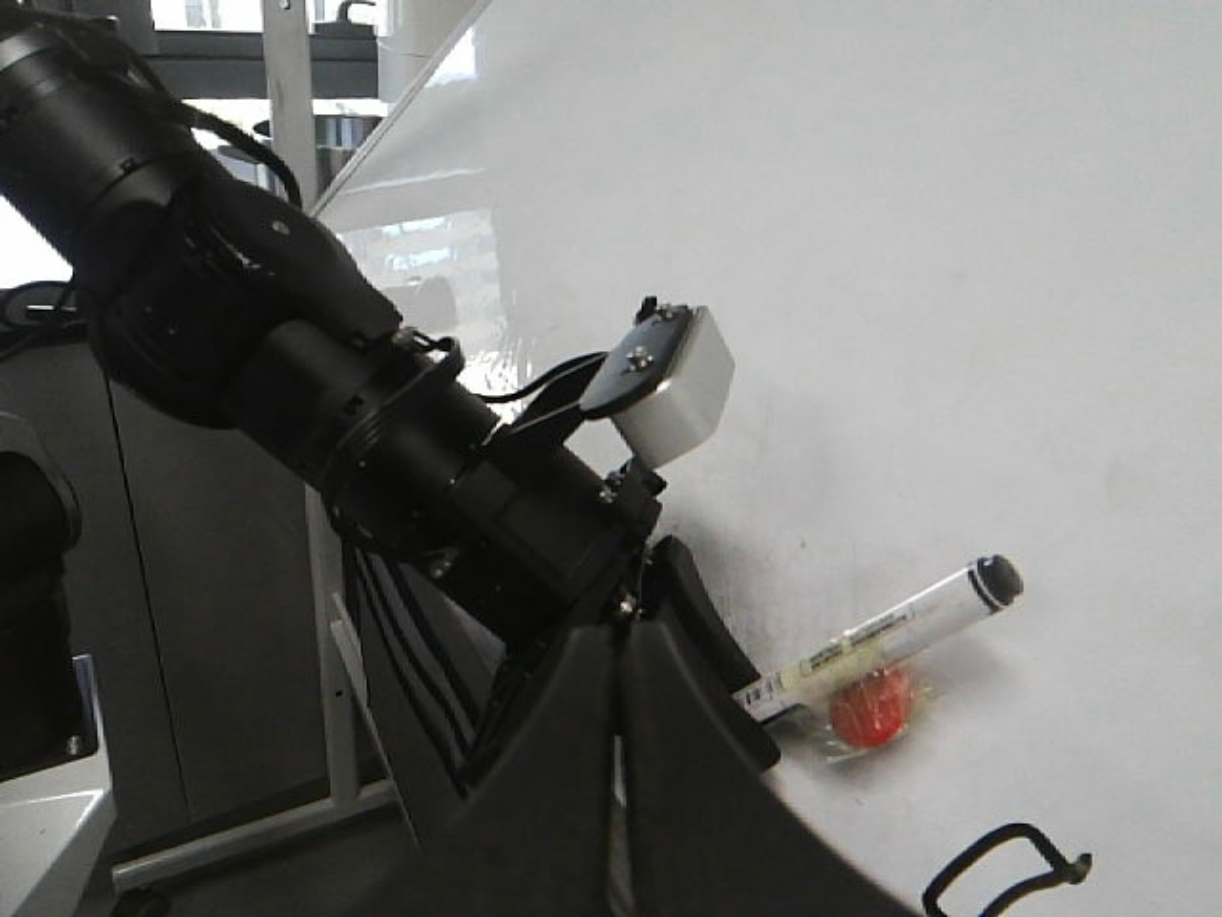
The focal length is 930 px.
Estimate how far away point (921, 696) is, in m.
0.299
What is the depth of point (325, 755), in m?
1.200
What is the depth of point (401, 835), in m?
1.245
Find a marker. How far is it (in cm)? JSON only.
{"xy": [969, 597], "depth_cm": 27.7}
